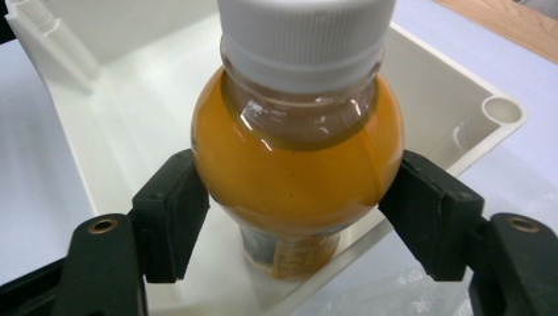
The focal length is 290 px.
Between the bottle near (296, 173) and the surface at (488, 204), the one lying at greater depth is the surface at (488, 204).
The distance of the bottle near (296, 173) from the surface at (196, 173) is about 3.8 centimetres.
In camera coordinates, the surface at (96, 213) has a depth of 17.9 centimetres.
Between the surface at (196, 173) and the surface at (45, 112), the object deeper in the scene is the surface at (45, 112).
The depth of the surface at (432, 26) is 28.9 centimetres.
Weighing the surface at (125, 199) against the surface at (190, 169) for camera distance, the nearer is the surface at (190, 169).
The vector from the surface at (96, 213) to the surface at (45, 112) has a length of 15.5 centimetres.
